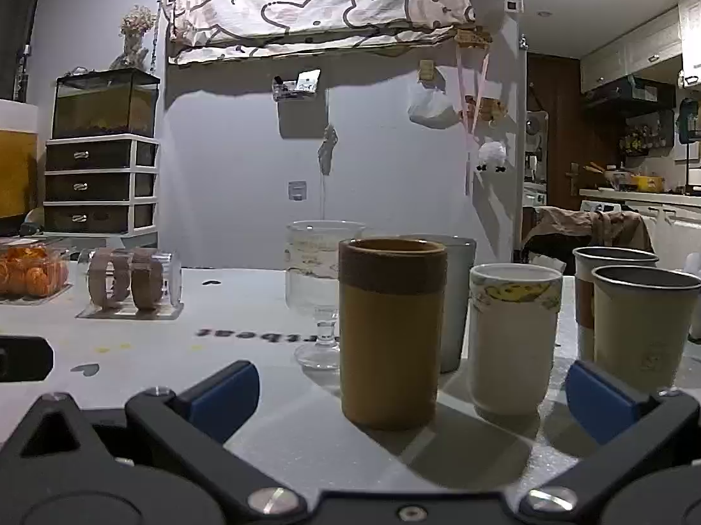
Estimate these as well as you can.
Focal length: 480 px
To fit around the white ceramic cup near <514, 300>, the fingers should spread 0.058 meters.
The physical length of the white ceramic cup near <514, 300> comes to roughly 0.106 meters.
